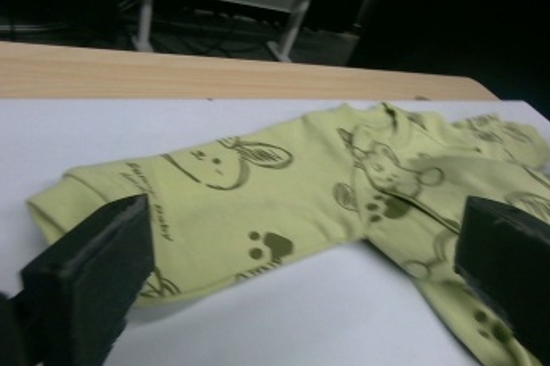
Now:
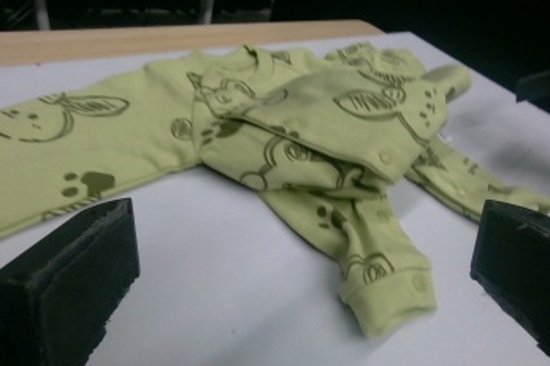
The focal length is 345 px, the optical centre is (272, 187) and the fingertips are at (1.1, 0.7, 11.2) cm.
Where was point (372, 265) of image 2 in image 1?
out of view
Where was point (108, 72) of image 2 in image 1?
[267, 116]
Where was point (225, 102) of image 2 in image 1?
[380, 170]
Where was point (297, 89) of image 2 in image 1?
[455, 173]
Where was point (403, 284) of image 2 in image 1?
out of view
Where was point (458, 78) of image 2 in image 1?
out of view
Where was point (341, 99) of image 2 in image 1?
[513, 200]
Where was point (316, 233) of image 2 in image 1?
[477, 341]
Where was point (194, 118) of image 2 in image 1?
[355, 185]
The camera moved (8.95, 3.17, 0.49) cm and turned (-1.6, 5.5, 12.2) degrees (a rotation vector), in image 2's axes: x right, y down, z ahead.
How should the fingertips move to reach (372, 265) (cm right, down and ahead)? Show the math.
Match in image 1: out of view, so can't triangulate
Estimated depth ≈ 18.2 cm
Right of the camera = (x - centre x) × depth / focal length = (372 - 272) × 18.2 / 345 = 5.3 cm
Down from the camera = (y - centre y) × depth / focal length = (265 - 187) × 18.2 / 345 = 4.1 cm
Offset = (right, down, depth) - fingertips = (5.3, 4.1, 18.2) - (1.1, 0.7, 11.2) = (4.2, 3.4, 7.0) cm
Is that point where the fingertips would close? no
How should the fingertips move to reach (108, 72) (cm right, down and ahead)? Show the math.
Match in image 1: (267, 116)
Lens distortion: small
With the camera's turn undone = (267, 116) rotated by (1.6, -5.5, -12.2) degrees = (218, 112)
Parallax in x = 218 - 108 = 110 px
Pixels from centre = 218 - 272 = -54 px
Depth = (focal length × move right - pixels from centre × move ahead) / parallax = (345 × 8.95 - (-54) × 0.49) / 110 = (3087.75 - (-26.46)) / 110 = 3114.21 / 110 = 28.3 cm
Right of the camera ≈ -13.6 cm
Down from the camera ≈ -9.6 cm
Offset = (right, down, depth) - fingertips = (-13.6, -9.6, 28.3) - (1.1, 0.7, 11.2) = (-14.7, -10.3, 17.1) cm
Is that point where the fingertips would close? no
